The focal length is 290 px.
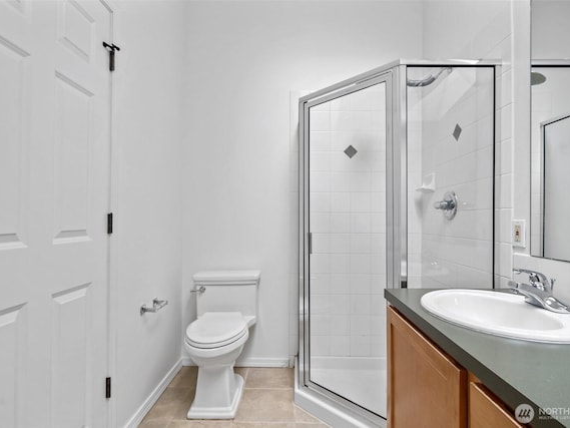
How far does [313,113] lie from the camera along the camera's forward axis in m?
1.90

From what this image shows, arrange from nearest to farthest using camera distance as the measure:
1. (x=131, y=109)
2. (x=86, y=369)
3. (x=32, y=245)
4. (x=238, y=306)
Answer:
1. (x=32, y=245)
2. (x=86, y=369)
3. (x=131, y=109)
4. (x=238, y=306)

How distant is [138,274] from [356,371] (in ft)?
4.62

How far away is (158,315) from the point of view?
188cm

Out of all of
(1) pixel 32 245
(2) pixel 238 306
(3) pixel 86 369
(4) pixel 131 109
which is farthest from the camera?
(2) pixel 238 306

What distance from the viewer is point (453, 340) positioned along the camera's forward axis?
2.25 feet

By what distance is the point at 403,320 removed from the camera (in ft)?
3.16

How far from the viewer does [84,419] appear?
47.3 inches

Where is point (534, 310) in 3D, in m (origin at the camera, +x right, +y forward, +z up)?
(0.76, 0.89, -0.29)

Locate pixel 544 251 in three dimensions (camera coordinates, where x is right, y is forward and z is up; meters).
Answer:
(0.96, 1.08, -0.14)

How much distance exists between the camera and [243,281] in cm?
211

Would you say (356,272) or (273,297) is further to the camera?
(273,297)

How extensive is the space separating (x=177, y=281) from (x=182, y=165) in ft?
2.94

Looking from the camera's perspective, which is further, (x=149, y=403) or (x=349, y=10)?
(x=349, y=10)

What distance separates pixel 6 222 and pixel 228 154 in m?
1.58

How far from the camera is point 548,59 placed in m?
1.08

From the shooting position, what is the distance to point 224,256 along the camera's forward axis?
7.54 ft

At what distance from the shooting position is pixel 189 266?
7.57ft

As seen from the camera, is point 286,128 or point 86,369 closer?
point 86,369

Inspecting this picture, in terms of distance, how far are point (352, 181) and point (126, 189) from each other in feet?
4.16

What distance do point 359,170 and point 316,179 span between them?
11.0 inches

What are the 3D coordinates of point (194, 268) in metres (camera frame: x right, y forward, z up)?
(-0.71, 2.31, -0.43)

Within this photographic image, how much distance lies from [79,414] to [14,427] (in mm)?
325
